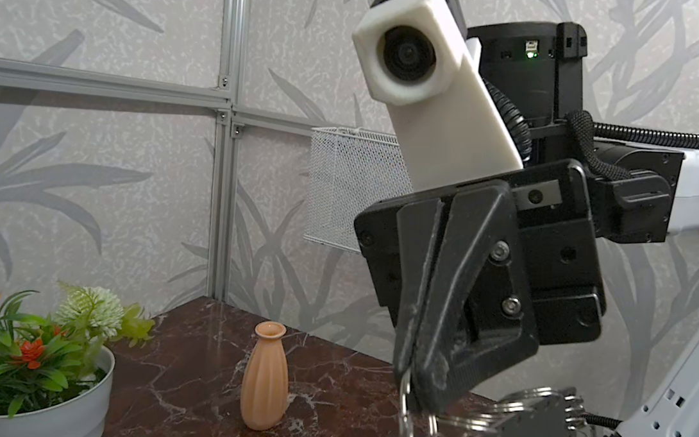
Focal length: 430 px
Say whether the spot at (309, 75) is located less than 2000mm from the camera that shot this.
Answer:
yes
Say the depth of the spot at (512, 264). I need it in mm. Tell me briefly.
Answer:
Seen from the camera, the spot at (512, 264) lies at a depth of 161mm.
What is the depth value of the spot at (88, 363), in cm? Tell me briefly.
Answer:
The distance from the camera to the spot at (88, 363) is 52.0cm.
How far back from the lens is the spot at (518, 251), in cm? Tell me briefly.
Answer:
The spot at (518, 251) lies at roughly 16.5cm from the camera.
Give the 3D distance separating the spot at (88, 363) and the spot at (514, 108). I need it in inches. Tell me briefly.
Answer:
The distance of the spot at (88, 363) from the spot at (514, 108) is about 20.4in.
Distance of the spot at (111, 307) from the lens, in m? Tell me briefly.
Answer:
Looking through the camera, the spot at (111, 307) is about 0.544m away.
